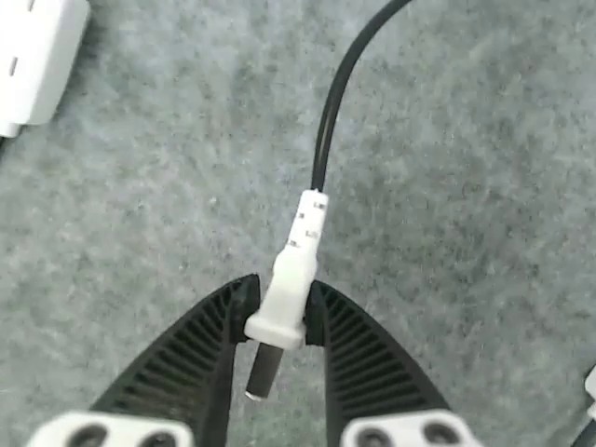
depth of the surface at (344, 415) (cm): 8.3
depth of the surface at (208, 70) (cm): 16.7
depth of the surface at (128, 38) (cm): 16.3
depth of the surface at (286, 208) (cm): 17.5
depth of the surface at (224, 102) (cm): 16.8
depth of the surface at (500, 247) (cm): 18.6
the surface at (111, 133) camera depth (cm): 16.5
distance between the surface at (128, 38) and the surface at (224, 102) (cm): 4.3
